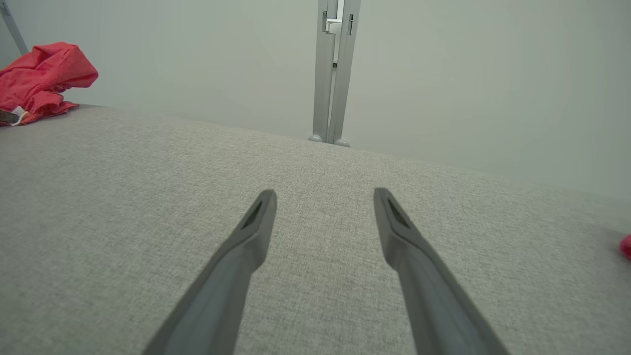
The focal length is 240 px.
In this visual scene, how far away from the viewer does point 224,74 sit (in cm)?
59.8

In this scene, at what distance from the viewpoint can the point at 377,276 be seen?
144mm

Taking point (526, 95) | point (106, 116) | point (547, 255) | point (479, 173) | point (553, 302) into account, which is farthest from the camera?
point (526, 95)

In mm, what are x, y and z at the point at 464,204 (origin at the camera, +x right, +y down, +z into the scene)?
(129, 25, 212)

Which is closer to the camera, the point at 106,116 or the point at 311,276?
the point at 311,276

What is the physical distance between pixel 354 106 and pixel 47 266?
0.529 meters

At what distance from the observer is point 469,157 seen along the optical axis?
1.770ft

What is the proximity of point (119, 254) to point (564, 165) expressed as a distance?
729 millimetres

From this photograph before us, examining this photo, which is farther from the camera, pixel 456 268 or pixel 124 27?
pixel 124 27

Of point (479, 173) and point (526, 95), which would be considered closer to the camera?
point (479, 173)

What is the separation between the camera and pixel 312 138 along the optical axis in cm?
61.7

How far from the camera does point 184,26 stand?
56.2cm

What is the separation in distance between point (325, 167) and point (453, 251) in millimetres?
132

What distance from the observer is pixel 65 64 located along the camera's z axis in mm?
337

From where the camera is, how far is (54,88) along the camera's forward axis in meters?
0.336

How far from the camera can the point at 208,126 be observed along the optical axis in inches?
12.93

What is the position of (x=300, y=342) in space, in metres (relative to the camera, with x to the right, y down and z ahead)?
(-0.007, 0.078, 0.112)

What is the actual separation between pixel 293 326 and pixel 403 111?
0.504 meters

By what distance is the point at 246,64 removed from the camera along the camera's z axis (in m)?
0.568

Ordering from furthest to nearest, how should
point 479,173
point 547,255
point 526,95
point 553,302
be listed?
point 526,95
point 479,173
point 547,255
point 553,302

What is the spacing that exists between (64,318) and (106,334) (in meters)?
0.025

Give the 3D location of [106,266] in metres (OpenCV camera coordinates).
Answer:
(-0.120, 0.052, 0.135)

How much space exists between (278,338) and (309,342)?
0.015 metres
